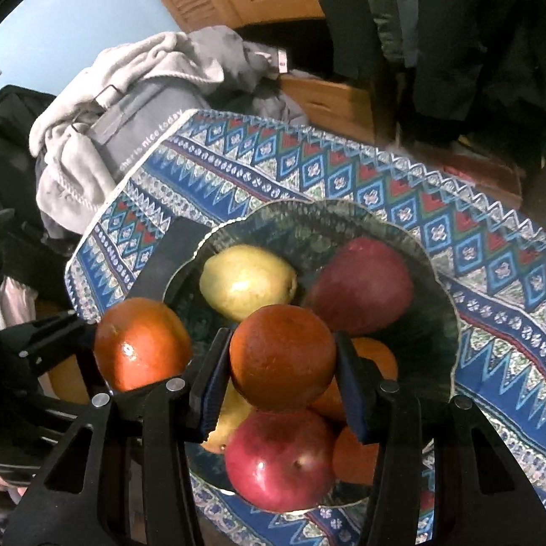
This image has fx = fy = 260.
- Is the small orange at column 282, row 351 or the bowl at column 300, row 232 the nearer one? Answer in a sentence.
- Looking at the small orange at column 282, row 351 and the bowl at column 300, row 232, the camera sits closer to the small orange.
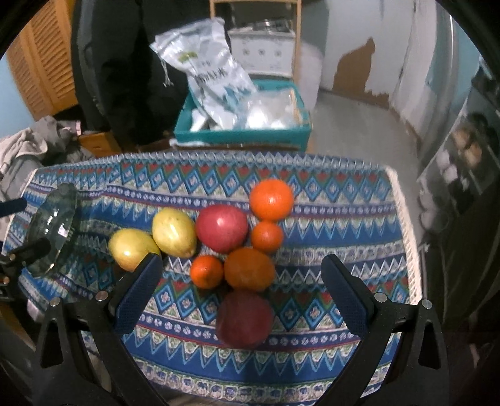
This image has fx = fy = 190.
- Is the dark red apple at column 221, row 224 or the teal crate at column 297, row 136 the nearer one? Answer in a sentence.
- Looking at the dark red apple at column 221, row 224 and the teal crate at column 297, row 136, the camera sits closer to the dark red apple.
